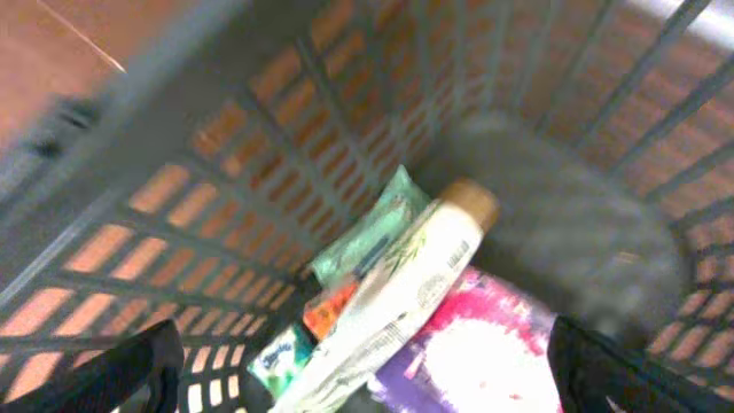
The side-to-side move that centers the gripper on the tube seen at <400, 286> is 23 millimeters right.
Along the gripper's own axes, the pink pack seen at <504, 343> is offset from the fingertips by 97 millimeters right, 130 millimeters down and 123 millimeters forward.
In the pointing direction, the distance still to close between the jaws and the green pack seen at <367, 234> is 198 millimeters.
The distance from the camera to the tube seen at <400, 286> is 256 millimeters.
